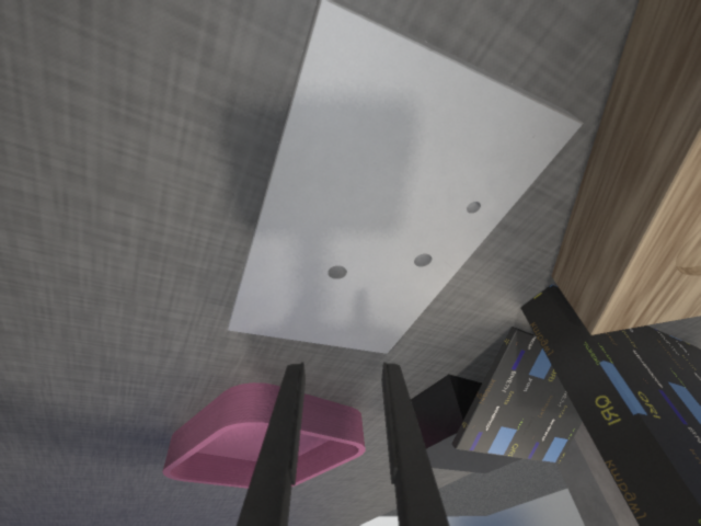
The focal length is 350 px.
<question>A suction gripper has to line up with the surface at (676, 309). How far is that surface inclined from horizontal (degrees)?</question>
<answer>0</answer>
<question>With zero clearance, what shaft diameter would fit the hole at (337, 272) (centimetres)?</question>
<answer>0.9</answer>
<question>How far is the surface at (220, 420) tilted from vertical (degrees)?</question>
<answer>0</answer>
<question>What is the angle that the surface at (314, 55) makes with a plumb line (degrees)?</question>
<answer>90</answer>
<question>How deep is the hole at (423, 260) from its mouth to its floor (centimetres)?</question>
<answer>0.7</answer>
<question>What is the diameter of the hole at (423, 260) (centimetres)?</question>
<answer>0.9</answer>
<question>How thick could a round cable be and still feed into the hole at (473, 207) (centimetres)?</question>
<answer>0.6</answer>
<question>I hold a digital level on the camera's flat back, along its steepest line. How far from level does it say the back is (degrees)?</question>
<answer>45</answer>
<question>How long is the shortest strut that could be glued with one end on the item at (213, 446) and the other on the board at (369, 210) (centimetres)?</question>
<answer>7.7</answer>
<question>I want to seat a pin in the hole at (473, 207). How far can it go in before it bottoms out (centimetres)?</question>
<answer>0.4</answer>
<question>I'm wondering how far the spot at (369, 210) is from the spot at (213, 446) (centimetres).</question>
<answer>29.6</answer>
